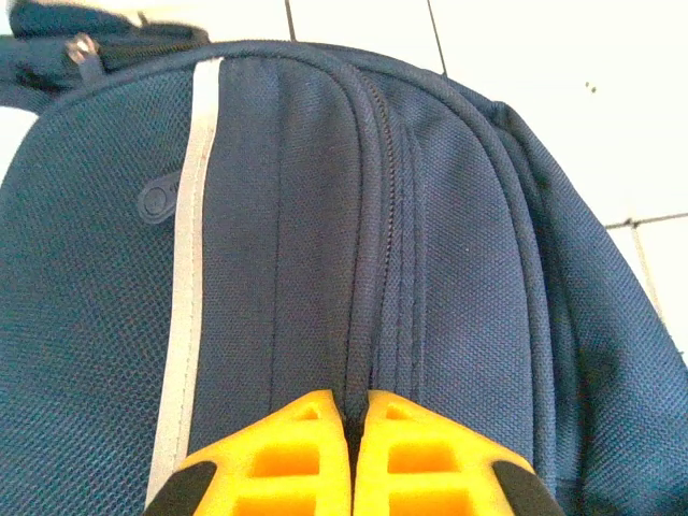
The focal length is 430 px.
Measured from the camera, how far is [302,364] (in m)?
0.10

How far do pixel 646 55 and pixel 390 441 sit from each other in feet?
1.18

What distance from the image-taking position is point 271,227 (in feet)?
0.37

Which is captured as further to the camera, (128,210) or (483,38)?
(483,38)

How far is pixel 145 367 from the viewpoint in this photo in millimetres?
109

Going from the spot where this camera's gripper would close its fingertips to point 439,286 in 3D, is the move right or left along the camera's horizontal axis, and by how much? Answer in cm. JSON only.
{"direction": "right", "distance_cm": 2.4}

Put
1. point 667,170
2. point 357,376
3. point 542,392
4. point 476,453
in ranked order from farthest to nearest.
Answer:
point 667,170, point 542,392, point 357,376, point 476,453

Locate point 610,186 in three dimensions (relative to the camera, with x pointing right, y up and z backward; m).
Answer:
(0.180, 0.050, -0.283)

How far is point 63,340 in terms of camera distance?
4.38 inches

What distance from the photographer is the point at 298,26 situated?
0.29 meters

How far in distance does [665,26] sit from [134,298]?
1.293ft

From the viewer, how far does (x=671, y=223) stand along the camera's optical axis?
0.28 metres

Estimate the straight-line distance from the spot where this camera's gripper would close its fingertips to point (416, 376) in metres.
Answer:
0.02

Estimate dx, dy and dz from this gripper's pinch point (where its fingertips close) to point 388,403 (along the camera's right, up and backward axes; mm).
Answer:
(8, 6, 10)

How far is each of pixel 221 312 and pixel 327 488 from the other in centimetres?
6.2

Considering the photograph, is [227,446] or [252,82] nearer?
[227,446]

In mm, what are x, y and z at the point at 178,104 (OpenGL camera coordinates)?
(-46, 44, -120)

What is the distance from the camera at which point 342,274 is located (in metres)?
0.10

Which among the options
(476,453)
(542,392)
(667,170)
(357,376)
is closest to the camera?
(476,453)

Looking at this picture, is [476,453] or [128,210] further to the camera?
[128,210]

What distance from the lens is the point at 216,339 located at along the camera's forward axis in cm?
10.9

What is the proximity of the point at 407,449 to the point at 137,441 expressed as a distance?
0.07 m

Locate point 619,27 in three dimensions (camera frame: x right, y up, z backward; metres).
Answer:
(0.202, 0.169, -0.306)

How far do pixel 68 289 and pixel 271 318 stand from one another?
58 mm

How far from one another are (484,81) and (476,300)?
9.27 inches

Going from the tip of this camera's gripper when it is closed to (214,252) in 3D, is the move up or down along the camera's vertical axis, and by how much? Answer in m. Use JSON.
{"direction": "up", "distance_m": 0.036}

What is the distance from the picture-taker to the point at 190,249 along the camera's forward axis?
114 millimetres
